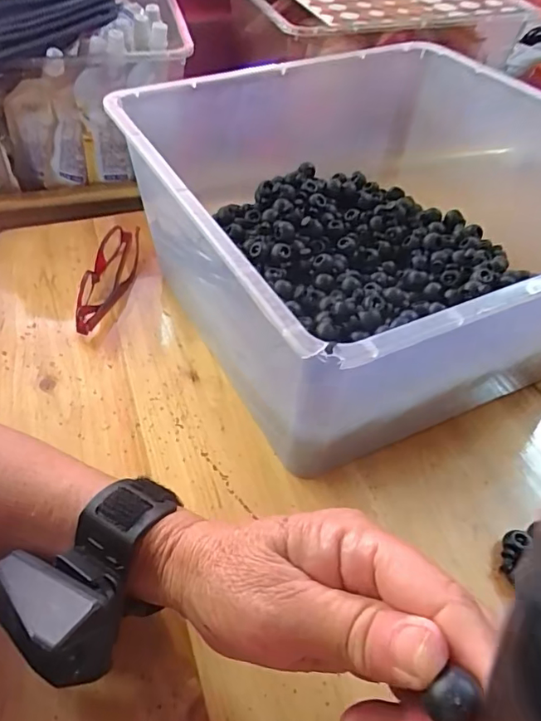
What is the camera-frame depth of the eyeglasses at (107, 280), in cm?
44.7
